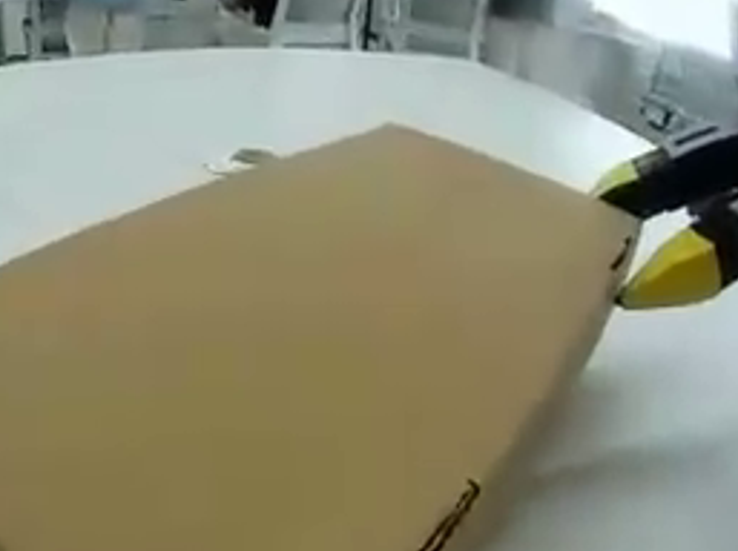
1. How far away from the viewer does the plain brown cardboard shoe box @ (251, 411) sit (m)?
It's 0.13 m away.
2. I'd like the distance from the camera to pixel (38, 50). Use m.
I'd estimate 2.60 m.
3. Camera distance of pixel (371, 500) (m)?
About 0.11 m from the camera.
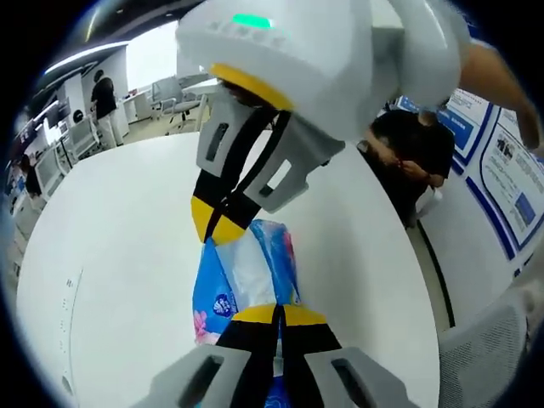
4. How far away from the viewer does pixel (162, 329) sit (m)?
It's 0.14 m away.
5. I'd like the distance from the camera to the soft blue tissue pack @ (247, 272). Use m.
I'd estimate 0.14 m.
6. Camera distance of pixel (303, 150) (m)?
About 0.09 m from the camera.
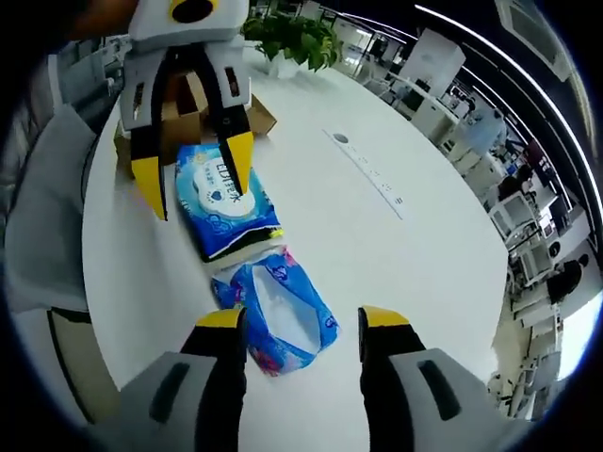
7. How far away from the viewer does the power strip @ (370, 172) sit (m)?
It's 0.42 m away.
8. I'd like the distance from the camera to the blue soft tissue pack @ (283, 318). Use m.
I'd estimate 0.17 m.
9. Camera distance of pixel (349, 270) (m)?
About 0.28 m from the camera.
